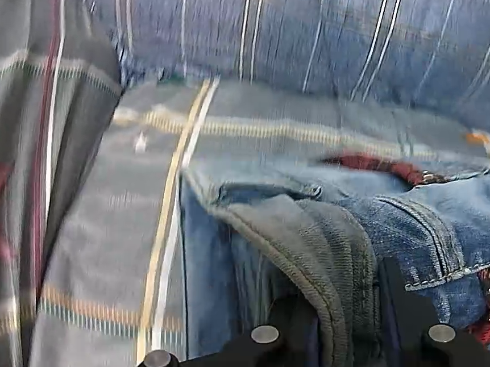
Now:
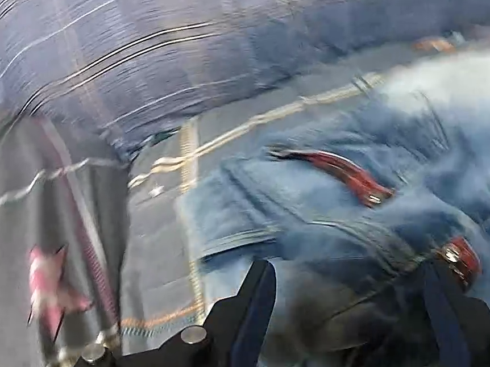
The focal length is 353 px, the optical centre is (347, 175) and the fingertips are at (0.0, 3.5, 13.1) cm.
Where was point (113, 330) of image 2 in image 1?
[32, 298]
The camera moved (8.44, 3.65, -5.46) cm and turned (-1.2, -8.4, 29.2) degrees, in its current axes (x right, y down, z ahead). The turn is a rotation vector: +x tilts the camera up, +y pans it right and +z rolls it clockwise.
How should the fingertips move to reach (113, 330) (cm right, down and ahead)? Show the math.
Same point in image 1: (32, 298)
Lens distortion: significant, but it mostly cancels in the depth
Corrected for the turn = (32, 298) rotated by (1.2, 8.4, -29.2) degrees = (199, 391)
Parallax in x = 199 - 113 = 86 px
Pixels from centre = 199 - 347 = -148 px
Depth = (focal length * move right - pixels from centre * move ahead) / parallax = (353 * 8.44 - (-148) * (-5.46)) / 86 = (2979.32 - 808.08) / 86 = 2171.24 / 86 = 25.2 cm
Right of the camera ≈ -21.8 cm
Down from the camera ≈ 14.5 cm
From the fingertips = (right, down, depth) - fingertips = (-21.8, 14.5, 25.2) - (0.0, 3.5, 13.1) = (-21.8, 11.0, 12.1) cm
Between the fingers? no
